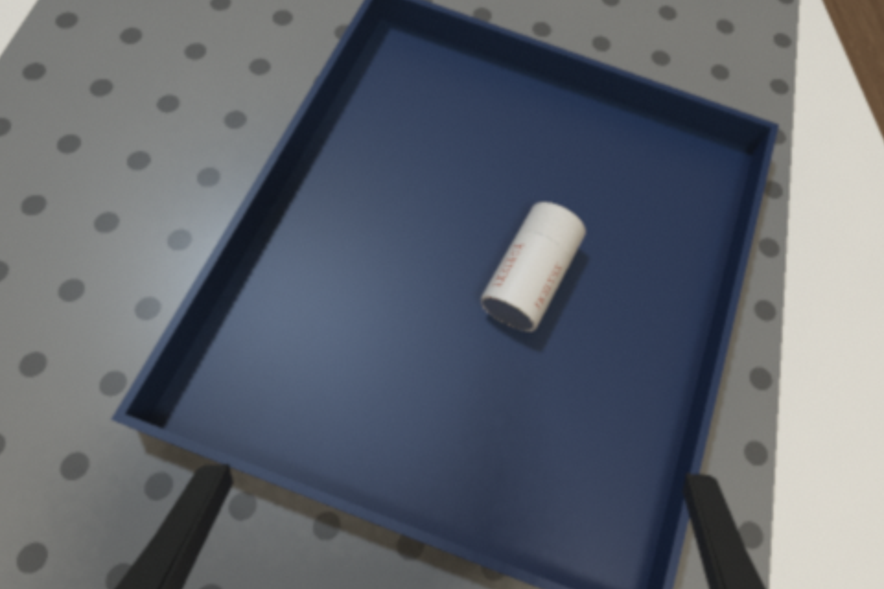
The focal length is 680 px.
Query: does the gripper's pointing line pass within 5 cm of the tray seen at x=398, y=332
A) Yes
B) No
Result: B
Query: What left-right shift would put the TCP in line with the battery seen at x=533, y=265? Round it.
Result: 2 cm right
Query: Determine the axial distance between the fingertips and the tray seen at x=398, y=332.
A) 14 cm
B) 5 cm
C) 25 cm
D) 8 cm
Result: A
Query: how far do I still have to push forward to be even with the battery seen at x=533, y=265
A) 26 cm
B) 15 cm
C) 8 cm
Result: B
